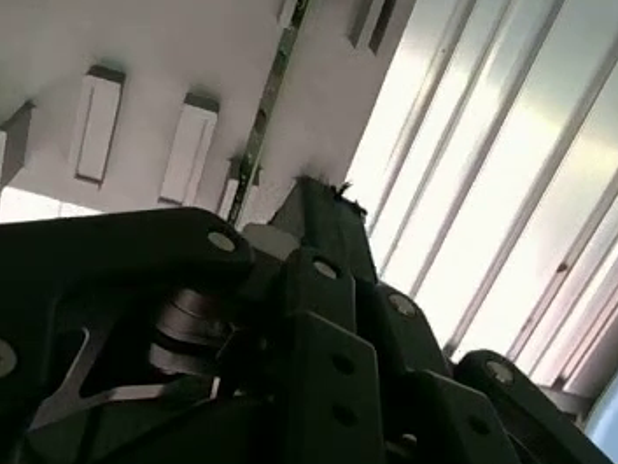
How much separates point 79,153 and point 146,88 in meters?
0.05

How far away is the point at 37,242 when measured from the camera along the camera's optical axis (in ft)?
0.29

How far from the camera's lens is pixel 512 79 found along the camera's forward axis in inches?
13.95

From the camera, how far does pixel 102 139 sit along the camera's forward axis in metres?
0.34

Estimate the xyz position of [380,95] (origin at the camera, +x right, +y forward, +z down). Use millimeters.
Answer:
(36, 353, -68)

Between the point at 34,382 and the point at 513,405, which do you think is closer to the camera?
the point at 34,382

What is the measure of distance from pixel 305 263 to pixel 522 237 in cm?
30.3

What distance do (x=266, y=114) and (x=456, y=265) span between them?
0.467 ft

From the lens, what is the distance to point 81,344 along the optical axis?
0.10 metres

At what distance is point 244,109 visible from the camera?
1.125 feet

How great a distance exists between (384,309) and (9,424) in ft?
0.24

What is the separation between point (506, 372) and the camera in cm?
12.2

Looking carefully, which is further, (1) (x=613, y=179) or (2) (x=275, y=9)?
(1) (x=613, y=179)

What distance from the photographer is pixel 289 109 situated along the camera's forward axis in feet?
1.13

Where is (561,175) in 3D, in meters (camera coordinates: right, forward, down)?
(0.135, 0.380, -0.030)

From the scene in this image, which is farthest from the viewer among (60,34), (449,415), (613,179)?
(613,179)

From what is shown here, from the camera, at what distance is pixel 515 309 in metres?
0.42

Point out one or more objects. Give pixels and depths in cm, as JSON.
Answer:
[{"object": "plate", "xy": [189, 4], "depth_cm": 31.9}]
